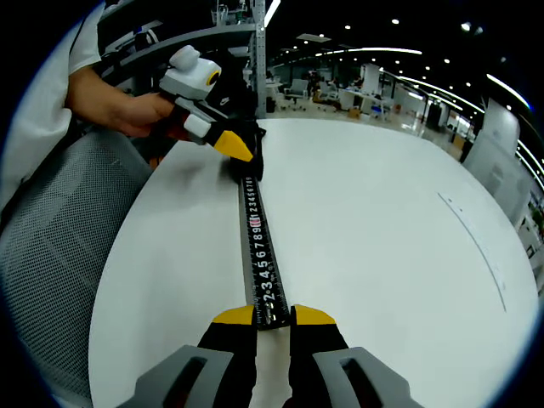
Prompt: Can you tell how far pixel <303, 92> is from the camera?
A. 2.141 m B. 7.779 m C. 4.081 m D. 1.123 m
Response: C.

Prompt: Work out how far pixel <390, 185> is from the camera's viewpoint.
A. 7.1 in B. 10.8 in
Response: B.

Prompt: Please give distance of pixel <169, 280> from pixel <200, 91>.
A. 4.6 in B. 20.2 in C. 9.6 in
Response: C.

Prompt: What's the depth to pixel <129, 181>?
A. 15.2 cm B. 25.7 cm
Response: B.

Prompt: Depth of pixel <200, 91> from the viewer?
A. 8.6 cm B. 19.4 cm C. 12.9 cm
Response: B.

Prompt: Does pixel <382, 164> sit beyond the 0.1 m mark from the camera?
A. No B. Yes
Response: B.

